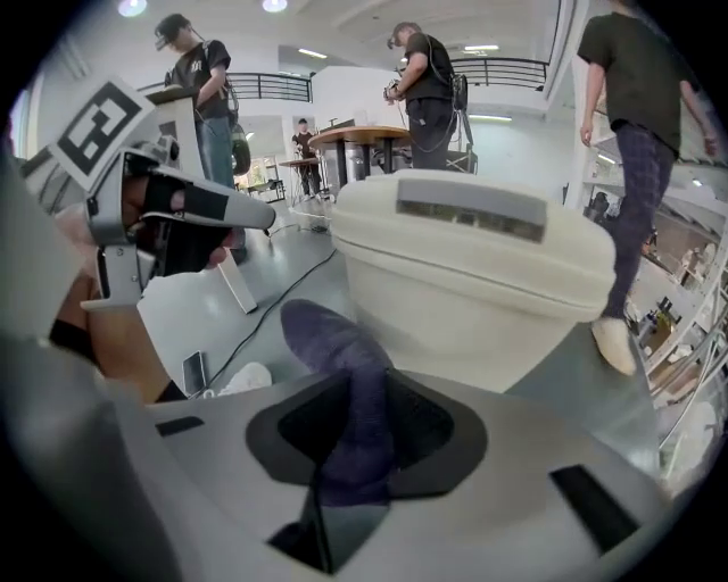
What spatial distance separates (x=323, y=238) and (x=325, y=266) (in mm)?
470

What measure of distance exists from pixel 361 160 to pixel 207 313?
8.348 feet

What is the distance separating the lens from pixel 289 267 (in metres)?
0.891

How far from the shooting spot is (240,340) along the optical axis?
48.9 cm

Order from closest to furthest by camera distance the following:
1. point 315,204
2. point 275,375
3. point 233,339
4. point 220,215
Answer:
point 220,215, point 275,375, point 233,339, point 315,204

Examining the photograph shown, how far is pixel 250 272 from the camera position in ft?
2.913

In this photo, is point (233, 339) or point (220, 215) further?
point (233, 339)

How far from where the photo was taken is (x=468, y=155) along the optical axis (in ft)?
5.761

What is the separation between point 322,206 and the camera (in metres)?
2.474

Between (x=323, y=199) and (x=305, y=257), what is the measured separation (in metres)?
2.343

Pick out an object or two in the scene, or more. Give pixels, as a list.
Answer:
- dark purple cloth [336, 341]

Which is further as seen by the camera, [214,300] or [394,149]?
[394,149]

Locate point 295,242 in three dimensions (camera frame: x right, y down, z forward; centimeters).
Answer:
(-53.0, -32.3, 122.4)

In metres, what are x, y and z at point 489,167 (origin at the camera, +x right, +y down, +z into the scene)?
(3.514, -3.332, 3.641)

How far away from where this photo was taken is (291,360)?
17.33 inches

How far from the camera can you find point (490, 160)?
3520 millimetres

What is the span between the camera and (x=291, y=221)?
185.3 centimetres

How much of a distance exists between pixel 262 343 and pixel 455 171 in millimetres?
2815
